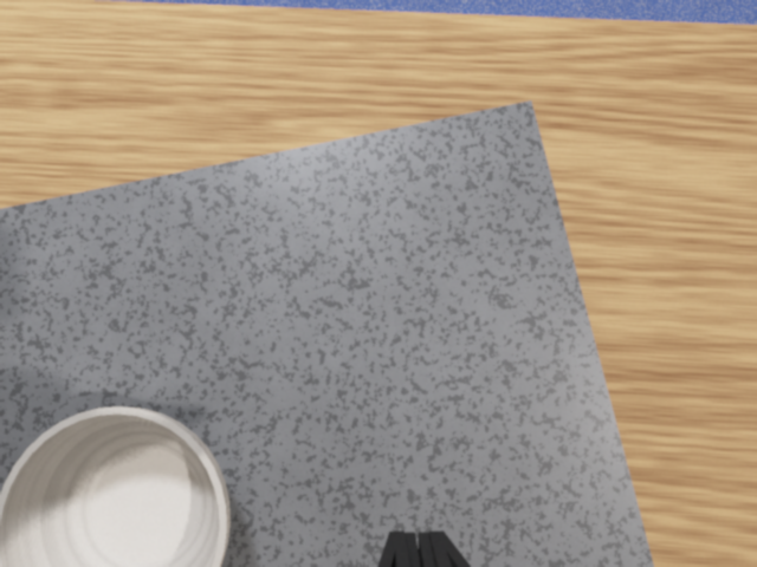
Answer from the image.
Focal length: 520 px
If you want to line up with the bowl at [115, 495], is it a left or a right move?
left
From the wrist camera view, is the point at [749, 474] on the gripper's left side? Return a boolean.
false
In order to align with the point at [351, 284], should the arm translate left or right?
left
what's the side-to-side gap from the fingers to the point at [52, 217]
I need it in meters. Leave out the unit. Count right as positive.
-0.176
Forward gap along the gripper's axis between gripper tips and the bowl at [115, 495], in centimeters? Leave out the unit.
13.2
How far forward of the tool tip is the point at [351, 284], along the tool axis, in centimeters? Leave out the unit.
15.2
